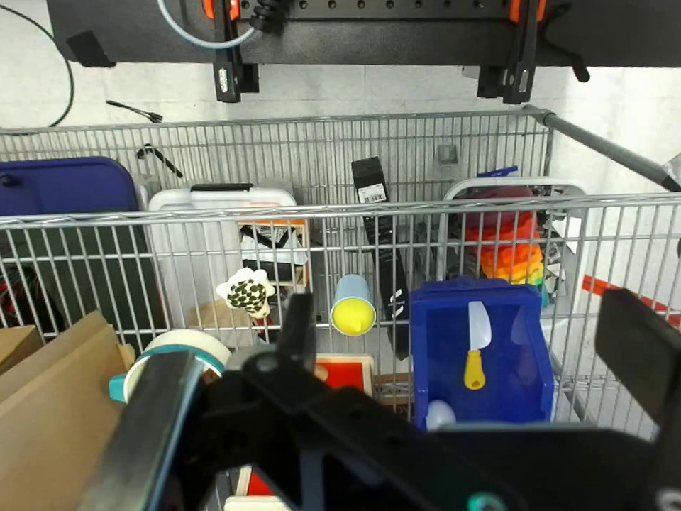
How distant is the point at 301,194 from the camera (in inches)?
49.97

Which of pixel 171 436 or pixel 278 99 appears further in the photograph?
pixel 278 99

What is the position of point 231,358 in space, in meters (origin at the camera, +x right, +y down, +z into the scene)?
(-0.127, 0.121, 0.618)

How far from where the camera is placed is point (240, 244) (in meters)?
1.02

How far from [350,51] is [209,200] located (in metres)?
0.61

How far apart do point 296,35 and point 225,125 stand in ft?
2.56

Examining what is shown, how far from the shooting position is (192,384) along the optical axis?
108mm

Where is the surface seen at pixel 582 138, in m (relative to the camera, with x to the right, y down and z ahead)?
(0.441, -0.213, 0.931)

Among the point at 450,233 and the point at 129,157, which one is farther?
the point at 129,157

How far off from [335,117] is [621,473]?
115.3 cm

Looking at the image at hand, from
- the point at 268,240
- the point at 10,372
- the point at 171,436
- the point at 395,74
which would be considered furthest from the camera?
the point at 395,74

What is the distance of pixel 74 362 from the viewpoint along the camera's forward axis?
60.8cm

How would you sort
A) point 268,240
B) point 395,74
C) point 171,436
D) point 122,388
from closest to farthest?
point 171,436 → point 122,388 → point 268,240 → point 395,74

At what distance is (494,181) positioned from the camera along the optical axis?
104.7 centimetres

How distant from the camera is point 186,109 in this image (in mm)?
1235

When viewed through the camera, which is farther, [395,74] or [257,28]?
[395,74]

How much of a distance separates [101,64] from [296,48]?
0.598ft

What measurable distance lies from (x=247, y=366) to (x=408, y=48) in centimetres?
43.2

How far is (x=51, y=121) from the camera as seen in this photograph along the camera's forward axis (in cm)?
125.7

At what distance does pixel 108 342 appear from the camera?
0.65 meters

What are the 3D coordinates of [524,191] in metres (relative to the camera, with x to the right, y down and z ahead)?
(0.369, -0.129, 1.026)

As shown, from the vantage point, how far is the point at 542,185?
41.14 inches

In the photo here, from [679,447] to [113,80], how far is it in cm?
134.5
